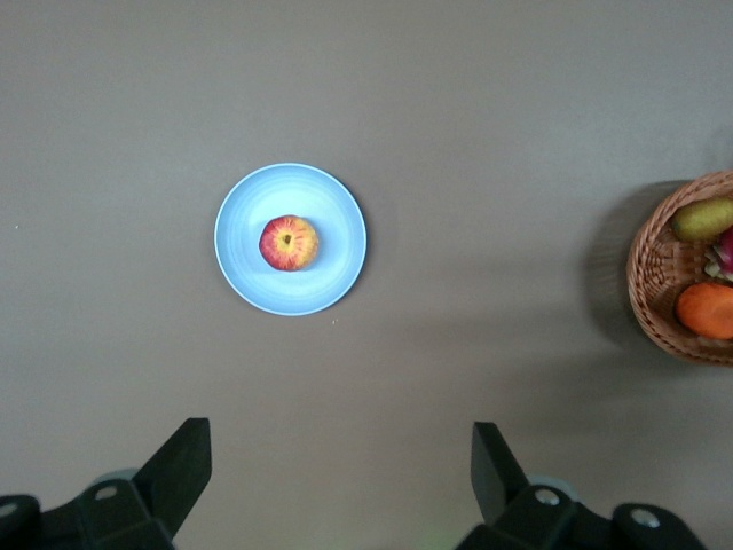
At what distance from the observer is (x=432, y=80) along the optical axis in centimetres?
57.2

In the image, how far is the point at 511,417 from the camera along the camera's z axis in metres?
0.638

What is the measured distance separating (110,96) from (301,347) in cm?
41.8

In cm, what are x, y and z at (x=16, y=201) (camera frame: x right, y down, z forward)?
(-47.9, -10.7, 59.7)

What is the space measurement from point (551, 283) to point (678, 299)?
0.526 feet

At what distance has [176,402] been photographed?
63.8 centimetres

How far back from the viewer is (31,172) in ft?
1.939

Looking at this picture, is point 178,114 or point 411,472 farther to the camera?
point 411,472

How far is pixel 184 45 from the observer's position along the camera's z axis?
1.861 feet

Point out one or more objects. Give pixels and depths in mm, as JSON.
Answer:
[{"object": "blue plate", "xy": [338, 269], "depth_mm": 595}, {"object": "apple", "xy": [289, 243], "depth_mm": 542}]

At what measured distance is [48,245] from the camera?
606mm

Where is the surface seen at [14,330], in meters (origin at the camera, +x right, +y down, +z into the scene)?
(-0.504, 0.072, 0.623)

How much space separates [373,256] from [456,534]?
0.439 m

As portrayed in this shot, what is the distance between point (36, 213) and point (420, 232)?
0.524 metres

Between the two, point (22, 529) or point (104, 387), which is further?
point (104, 387)

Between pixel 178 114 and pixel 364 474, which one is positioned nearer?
pixel 178 114

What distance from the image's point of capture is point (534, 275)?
0.609 meters

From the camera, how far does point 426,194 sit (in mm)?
594
